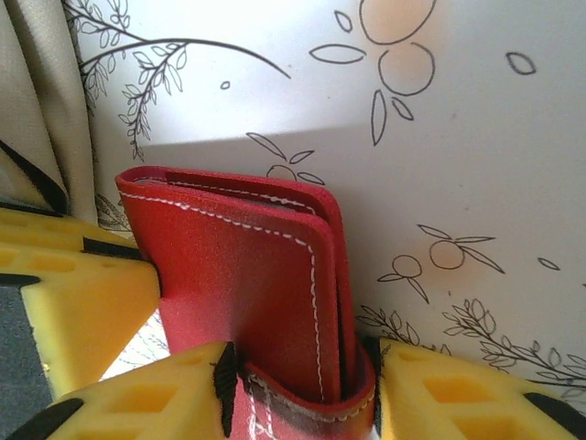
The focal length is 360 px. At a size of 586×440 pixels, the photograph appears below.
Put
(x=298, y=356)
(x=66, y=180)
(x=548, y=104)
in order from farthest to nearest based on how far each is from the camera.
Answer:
(x=66, y=180)
(x=298, y=356)
(x=548, y=104)

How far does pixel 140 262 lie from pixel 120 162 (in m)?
0.036

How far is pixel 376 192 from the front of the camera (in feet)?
0.243

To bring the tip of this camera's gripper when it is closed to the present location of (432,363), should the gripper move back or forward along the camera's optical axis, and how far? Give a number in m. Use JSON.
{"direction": "back", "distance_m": 0.019}

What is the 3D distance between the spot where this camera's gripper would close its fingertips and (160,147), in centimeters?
7.1

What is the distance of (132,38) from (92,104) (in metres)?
0.032

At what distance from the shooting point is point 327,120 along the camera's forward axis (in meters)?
0.073

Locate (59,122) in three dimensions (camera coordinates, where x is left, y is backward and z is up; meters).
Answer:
(0.078, -0.116, 0.032)

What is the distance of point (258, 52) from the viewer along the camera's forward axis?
0.075 m

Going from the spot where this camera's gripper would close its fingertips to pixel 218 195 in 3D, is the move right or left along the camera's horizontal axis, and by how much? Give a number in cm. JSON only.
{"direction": "left", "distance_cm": 1.8}

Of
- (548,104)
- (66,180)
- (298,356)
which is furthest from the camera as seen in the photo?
(66,180)

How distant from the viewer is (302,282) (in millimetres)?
67

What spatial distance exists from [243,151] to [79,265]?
0.170 ft

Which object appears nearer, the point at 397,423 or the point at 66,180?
the point at 397,423

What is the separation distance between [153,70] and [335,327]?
7.9cm

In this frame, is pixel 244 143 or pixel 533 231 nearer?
pixel 533 231

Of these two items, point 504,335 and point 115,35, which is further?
point 115,35

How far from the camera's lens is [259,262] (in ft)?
0.241

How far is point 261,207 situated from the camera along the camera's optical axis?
0.070 metres

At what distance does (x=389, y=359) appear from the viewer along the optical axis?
0.252ft

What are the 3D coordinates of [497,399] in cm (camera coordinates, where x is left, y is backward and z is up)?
(-3.5, -6.1, -3.1)

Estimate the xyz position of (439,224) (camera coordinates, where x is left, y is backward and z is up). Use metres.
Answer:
(-0.028, -0.070, -0.001)

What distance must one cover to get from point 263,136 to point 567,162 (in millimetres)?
58

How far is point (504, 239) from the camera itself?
6.5cm

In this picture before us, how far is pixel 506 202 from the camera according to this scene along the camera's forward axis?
0.062m

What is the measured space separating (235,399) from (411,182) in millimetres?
77

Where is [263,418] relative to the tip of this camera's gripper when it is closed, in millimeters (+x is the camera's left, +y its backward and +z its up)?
(10, 0, -17)
